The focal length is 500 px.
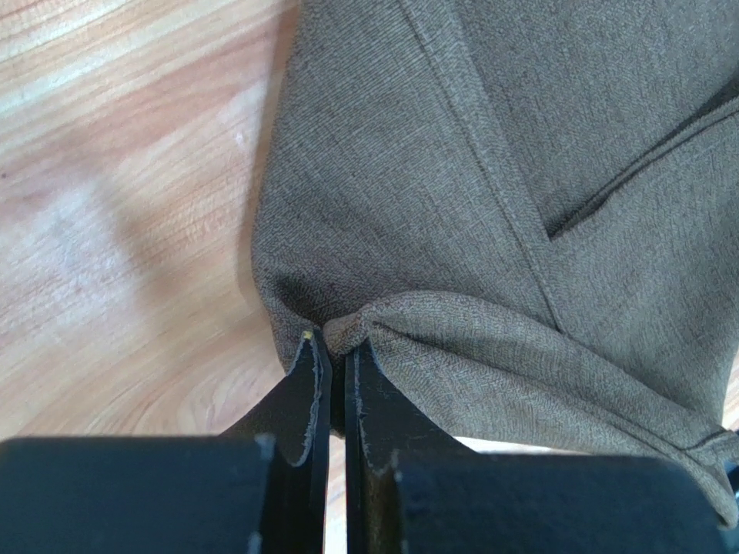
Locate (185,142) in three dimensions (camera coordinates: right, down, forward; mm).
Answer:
(-53, -38, 140)

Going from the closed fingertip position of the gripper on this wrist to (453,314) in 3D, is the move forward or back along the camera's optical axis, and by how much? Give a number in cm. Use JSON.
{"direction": "forward", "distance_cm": 2.4}

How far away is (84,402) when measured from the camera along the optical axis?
0.15 metres

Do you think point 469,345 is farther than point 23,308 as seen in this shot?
Yes

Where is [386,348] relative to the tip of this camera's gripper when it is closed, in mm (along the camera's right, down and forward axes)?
(14, 3, 14)

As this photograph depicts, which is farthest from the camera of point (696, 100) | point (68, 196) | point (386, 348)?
point (696, 100)

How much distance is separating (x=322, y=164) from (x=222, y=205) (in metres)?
0.03

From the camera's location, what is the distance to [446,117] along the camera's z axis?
0.16 metres

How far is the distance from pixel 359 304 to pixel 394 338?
1.6 cm

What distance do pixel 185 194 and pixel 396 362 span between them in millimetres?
85

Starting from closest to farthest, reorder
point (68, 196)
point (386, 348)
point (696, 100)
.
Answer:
point (68, 196) → point (386, 348) → point (696, 100)

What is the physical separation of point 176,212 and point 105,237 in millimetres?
21

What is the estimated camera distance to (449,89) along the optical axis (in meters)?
0.16

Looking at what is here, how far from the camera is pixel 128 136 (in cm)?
13.5

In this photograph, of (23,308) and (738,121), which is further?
(738,121)

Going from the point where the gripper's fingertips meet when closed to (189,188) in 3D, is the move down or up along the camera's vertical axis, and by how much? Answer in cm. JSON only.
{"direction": "up", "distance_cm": 4.6}

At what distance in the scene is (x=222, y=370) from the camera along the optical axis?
0.16 metres

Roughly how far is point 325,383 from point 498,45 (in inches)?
5.16

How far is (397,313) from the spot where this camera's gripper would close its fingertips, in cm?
2.4

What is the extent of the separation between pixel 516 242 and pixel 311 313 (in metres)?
0.08

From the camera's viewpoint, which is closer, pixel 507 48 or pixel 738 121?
pixel 507 48

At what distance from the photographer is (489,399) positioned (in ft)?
0.60

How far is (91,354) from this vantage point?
14.4cm

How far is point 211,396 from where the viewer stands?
161mm

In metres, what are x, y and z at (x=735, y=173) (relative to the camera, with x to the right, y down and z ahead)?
(0.153, -0.043, 0.216)

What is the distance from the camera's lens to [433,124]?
15.9 centimetres

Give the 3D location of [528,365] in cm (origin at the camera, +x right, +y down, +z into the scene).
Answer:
(6.1, 3.4, 19.5)
